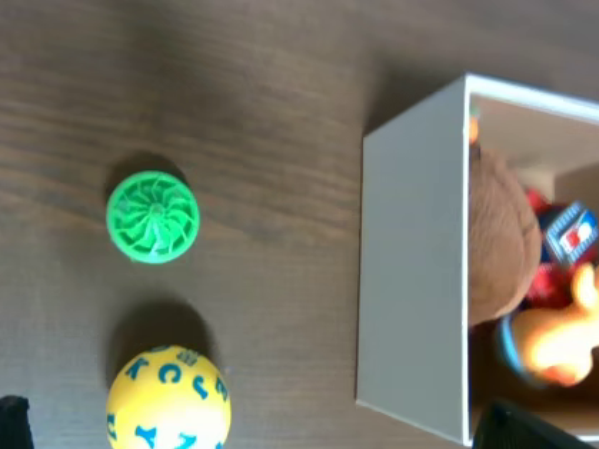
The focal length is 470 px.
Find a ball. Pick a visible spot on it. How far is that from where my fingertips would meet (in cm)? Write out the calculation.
Where the fingertips would meet: at (242, 422), depth ≈ 9.5 cm
Ball: at (167, 402), depth ≈ 21.8 cm
Forward = object depth − fingertip depth = 21.8 − 9.5 = 12.3 cm
Right of the fingertips ≈ -3.6 cm
Down from the fingertips ≈ 3.4 cm
Straight-line distance = √(forward² + right² + down²) = √(12.3² + (-3.6)² + 3.4²) = 13.3 cm
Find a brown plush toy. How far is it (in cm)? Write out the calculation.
Location: (505, 233)
Opposite edges: (504, 159), (504, 313)
Apparent span = 313 − 159 = 154 px
Physical span ≈ 8.8 cm
Distance = focal length × physical span / apparent span = 470 × 8.8 / 154 = 26.9 cm
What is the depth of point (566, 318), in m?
0.28
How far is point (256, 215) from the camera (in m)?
0.30
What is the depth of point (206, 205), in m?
0.29
